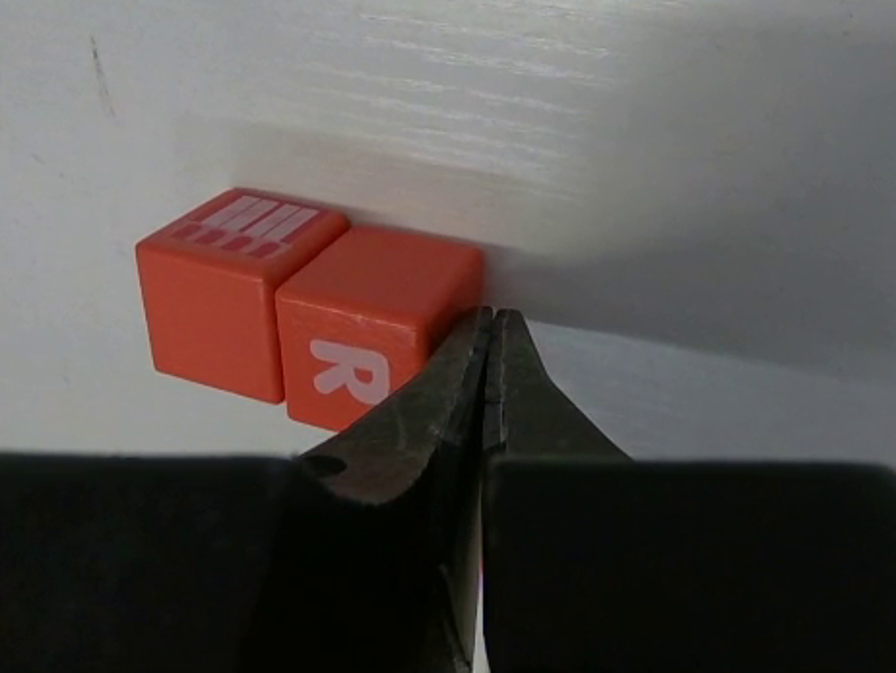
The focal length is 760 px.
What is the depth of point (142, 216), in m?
0.175
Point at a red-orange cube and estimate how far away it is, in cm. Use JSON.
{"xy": [365, 313], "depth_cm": 12.9}
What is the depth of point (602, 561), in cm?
3.1
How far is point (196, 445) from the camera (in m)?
0.202
